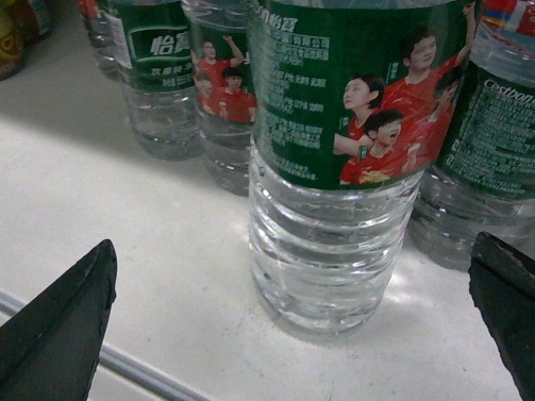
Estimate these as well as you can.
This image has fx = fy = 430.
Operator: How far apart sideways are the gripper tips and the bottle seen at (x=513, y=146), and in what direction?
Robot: right 93mm
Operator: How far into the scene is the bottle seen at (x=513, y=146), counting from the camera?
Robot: 165mm
